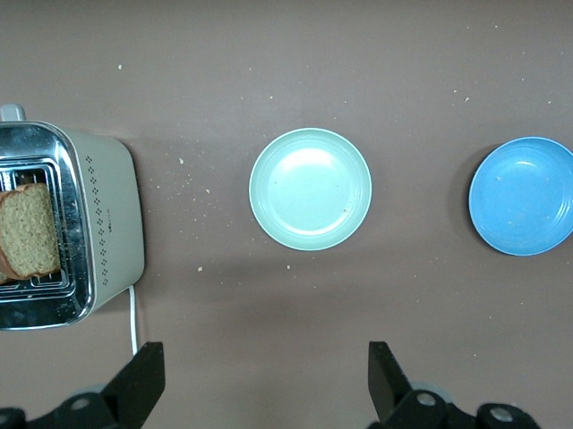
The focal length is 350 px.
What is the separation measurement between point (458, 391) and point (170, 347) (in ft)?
1.755

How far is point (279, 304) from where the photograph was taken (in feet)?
2.005

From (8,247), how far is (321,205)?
0.421 m

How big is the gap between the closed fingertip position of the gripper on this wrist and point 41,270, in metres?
0.371

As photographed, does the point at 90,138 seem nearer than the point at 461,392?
Yes

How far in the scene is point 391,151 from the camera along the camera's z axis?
1.918 ft

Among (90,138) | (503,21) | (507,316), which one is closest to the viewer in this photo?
(90,138)

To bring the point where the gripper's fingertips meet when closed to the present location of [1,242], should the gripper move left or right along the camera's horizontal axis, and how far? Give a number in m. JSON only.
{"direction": "left", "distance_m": 0.293}

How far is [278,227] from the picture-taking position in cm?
58.5

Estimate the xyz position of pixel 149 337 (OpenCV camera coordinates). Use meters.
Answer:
(-0.248, 0.212, 0.613)

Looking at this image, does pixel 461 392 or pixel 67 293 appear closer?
pixel 67 293

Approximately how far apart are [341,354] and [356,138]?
384 millimetres

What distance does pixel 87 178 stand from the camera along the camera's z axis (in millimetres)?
423

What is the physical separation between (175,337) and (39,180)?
342 millimetres

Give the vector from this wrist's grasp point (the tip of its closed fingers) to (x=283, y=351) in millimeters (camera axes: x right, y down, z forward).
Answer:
(0, 178, 457)

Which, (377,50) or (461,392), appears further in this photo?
(461,392)

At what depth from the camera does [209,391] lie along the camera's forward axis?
2.060ft

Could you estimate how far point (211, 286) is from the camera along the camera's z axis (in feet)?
1.984

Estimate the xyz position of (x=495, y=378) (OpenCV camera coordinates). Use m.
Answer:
(0.382, 0.297, 0.637)

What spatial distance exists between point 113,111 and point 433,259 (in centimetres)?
60.0

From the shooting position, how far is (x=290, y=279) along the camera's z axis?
606 mm

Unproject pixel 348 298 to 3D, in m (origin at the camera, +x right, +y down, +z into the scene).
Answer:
(0.105, 0.143, 0.613)

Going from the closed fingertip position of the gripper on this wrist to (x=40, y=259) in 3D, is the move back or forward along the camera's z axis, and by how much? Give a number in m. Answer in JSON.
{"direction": "forward", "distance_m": 0.240}

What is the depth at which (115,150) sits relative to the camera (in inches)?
20.12

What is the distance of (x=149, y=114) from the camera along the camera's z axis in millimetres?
569

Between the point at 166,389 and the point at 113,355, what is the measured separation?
0.114m

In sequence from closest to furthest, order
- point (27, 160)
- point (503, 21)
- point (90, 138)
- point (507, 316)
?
point (27, 160) → point (90, 138) → point (503, 21) → point (507, 316)
